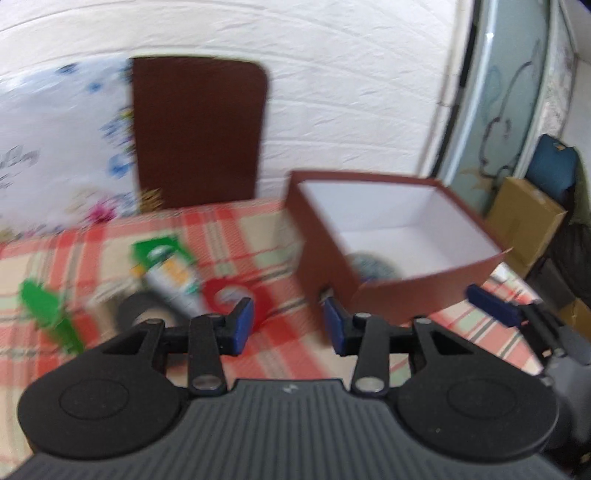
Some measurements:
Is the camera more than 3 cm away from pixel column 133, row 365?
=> yep
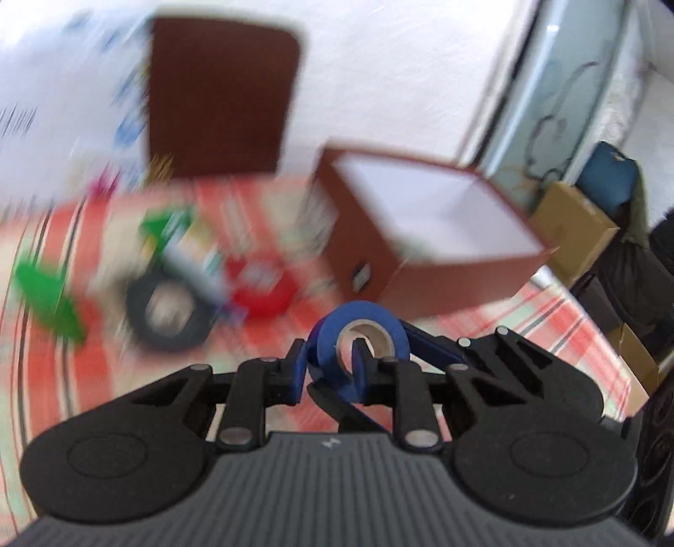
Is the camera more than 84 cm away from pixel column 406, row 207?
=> nope
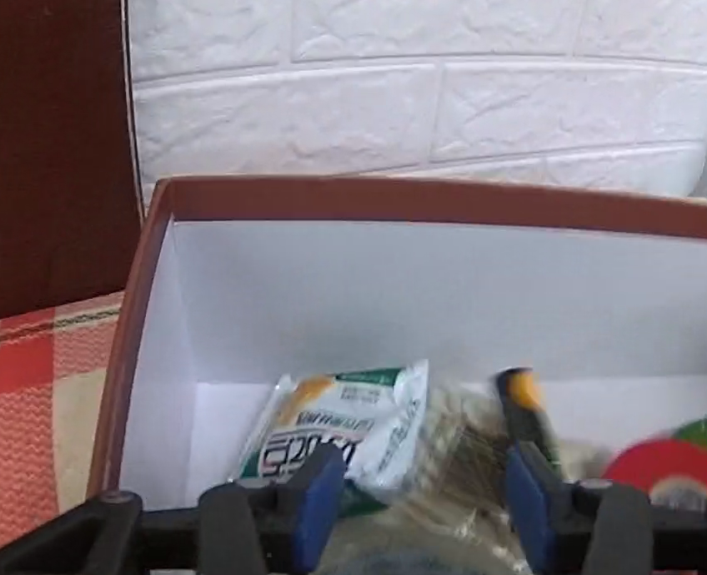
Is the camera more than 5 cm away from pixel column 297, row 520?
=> yep
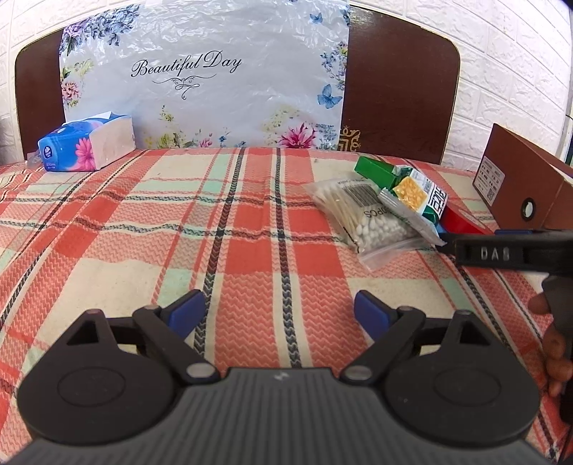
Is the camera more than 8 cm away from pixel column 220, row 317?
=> yep
